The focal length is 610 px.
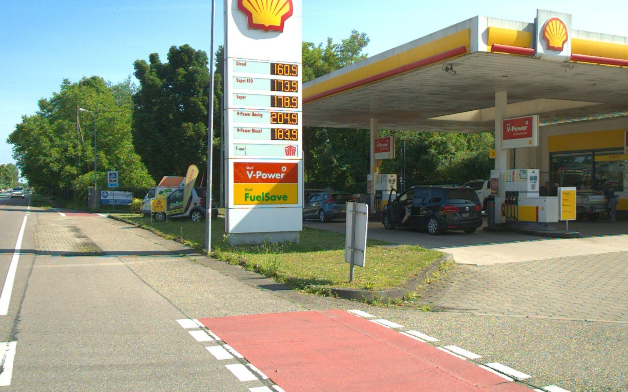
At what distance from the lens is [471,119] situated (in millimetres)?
31778

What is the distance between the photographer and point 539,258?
14.2 m

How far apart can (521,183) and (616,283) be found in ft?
32.7

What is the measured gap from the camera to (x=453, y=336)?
271 inches

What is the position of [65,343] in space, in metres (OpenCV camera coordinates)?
(-2.53, 1.43, 6.17)

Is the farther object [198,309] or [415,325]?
[198,309]

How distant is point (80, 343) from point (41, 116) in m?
61.6

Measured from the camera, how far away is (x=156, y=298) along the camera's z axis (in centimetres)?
889

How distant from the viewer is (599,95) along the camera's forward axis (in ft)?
74.8

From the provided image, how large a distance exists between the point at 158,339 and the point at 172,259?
8.10 m

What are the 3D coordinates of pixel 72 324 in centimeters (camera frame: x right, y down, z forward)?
(-280, 142, 704)

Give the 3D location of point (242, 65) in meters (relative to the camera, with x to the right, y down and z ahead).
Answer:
(-1.81, -3.18, 15.48)

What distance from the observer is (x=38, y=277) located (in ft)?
35.8

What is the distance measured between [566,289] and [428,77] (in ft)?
31.8

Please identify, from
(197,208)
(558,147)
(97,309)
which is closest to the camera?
(97,309)

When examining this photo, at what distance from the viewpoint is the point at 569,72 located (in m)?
18.1

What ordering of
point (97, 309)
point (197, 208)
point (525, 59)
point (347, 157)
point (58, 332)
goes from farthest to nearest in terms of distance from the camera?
point (347, 157) → point (197, 208) → point (525, 59) → point (97, 309) → point (58, 332)

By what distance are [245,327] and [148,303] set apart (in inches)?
79.6

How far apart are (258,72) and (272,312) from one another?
9015 mm

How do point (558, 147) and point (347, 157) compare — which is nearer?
point (558, 147)

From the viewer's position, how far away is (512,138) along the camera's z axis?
21283mm

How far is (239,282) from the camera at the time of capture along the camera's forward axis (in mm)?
10664

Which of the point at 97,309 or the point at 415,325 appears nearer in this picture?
the point at 415,325
